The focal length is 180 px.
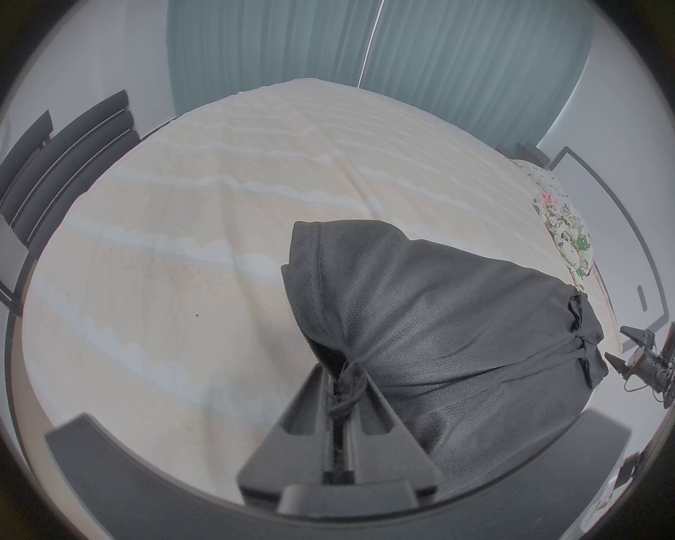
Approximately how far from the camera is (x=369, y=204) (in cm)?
15.7

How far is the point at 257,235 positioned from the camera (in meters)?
0.118

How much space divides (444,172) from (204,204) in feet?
1.110

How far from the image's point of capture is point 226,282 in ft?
0.315

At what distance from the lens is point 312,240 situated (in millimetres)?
116

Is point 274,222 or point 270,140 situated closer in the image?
point 274,222

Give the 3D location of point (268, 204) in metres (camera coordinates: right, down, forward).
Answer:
(-0.054, -0.052, 0.135)

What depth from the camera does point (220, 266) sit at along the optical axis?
0.100m

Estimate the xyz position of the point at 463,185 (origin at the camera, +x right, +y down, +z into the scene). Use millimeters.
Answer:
(212, -141, 251)

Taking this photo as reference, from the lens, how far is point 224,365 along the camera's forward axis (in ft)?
0.243

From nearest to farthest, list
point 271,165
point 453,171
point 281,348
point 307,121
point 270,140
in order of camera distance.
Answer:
point 281,348
point 271,165
point 270,140
point 307,121
point 453,171

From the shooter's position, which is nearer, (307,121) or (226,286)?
(226,286)

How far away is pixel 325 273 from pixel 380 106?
69.1 centimetres

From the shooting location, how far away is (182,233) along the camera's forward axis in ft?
0.344

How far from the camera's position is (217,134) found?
19.0 centimetres

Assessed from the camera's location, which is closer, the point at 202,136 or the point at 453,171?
the point at 202,136

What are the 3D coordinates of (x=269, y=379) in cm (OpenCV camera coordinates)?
(-3.2, 5.2, 7.7)

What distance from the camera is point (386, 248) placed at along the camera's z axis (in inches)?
4.80

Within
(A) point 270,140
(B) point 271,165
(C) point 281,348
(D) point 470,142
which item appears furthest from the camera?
(D) point 470,142

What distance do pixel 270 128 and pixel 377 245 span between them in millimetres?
245

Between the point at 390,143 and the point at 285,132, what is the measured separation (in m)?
0.172

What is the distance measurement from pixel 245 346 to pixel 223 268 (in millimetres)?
49

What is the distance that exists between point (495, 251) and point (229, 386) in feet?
0.895
